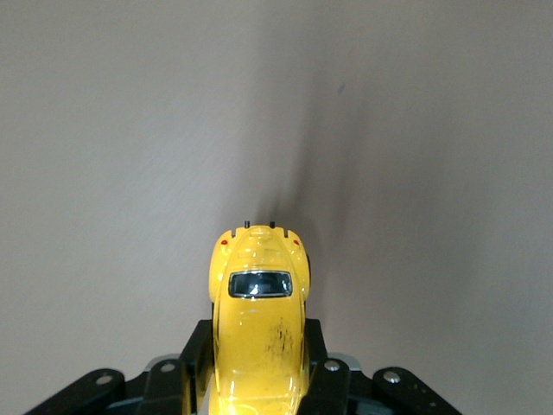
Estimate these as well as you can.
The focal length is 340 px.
Question: So which is further, the car located at <260, 321> or pixel <275, 185>? Answer in JSON.
Answer: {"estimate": "pixel <275, 185>"}

Question: What's the length of the vector from pixel <158, 206> to the car located at <260, 321>? (Unit: cm) Answer in JSON.
Answer: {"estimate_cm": 11.9}

Question: Let me know the depth of pixel <112, 117>. (Unit: cm) Answer in JSON.
Answer: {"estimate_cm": 21.0}

Question: distance from camera to pixel <149, 357>? (Unit: cm) Answer in JSON.
Answer: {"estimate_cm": 23.2}

